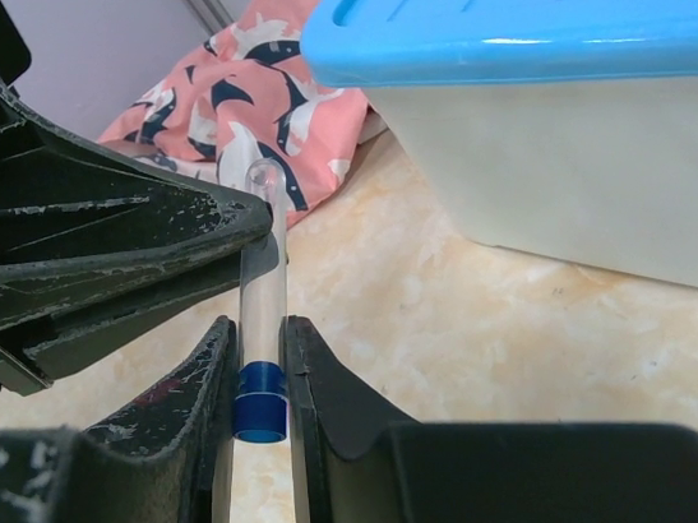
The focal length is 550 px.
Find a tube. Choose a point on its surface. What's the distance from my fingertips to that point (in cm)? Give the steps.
Where the fingertips would meet: at (267, 327), depth: about 14.9 cm
Tube: at (260, 393), depth: about 11.9 cm
Ahead = object depth - fingertip depth = 11.9 - 14.9 = -3.0 cm
Right of the fingertips: about -0.1 cm
Down from the fingertips: about 1.0 cm
Straight-line distance = sqrt(ahead^2 + right^2 + down^2) = sqrt((-3.0)^2 + (-0.1)^2 + 1.0^2) = 3.2 cm
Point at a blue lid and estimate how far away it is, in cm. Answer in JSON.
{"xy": [449, 12], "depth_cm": 24.3}
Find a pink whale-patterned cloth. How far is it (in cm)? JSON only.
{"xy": [239, 110], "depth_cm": 52.5}
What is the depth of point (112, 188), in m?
0.164
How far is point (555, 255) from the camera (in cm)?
33.9
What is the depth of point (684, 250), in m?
0.266
